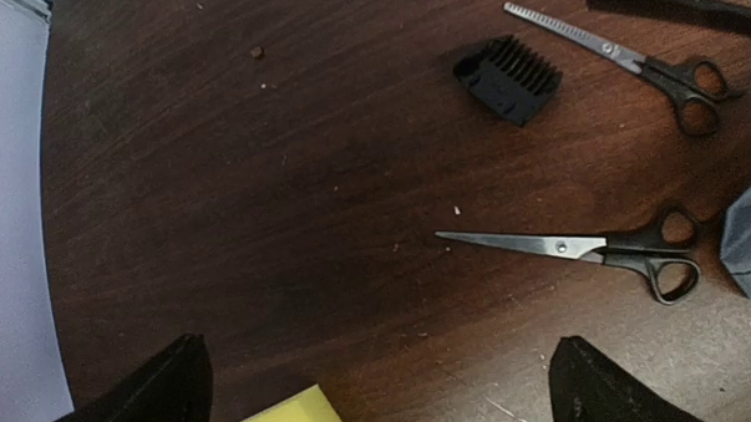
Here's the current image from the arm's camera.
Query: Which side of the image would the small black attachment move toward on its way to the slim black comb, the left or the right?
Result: right
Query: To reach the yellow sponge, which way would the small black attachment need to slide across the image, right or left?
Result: left
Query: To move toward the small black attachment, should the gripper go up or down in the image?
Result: up
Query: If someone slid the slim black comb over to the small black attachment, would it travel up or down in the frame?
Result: down
